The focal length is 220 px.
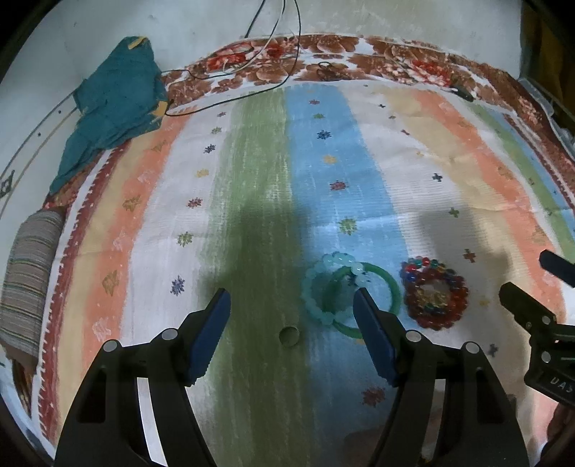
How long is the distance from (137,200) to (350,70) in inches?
23.54

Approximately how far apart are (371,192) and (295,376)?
0.216 metres

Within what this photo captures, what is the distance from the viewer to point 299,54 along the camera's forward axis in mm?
523

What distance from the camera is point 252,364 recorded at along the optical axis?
0.169 metres

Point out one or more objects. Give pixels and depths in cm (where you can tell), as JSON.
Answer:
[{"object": "multicoloured bead bracelet", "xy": [422, 266]}, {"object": "teal cloth", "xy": [115, 108]}, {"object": "small ring", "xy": [289, 336]}, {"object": "striped cloth", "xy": [449, 162], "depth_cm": 27.0}, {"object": "pale blue bead bracelet", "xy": [316, 287]}, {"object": "green bangle", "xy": [393, 286]}]

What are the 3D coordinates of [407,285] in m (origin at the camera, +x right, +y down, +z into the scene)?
(0.114, 0.047, 0.193)

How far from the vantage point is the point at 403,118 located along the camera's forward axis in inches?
13.34

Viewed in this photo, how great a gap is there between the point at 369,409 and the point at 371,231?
0.589ft

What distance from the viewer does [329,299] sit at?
0.198m

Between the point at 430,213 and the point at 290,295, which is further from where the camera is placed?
the point at 430,213

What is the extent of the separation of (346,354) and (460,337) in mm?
122

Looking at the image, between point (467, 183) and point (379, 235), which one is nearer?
point (379, 235)

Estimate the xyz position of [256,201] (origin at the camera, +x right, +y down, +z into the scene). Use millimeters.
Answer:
(-42, -43, 264)

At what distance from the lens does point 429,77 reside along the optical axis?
445mm

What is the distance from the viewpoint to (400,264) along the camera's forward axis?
0.671ft

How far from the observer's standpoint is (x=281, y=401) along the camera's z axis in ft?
0.490

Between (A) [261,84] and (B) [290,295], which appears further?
(A) [261,84]

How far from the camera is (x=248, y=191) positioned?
274 millimetres
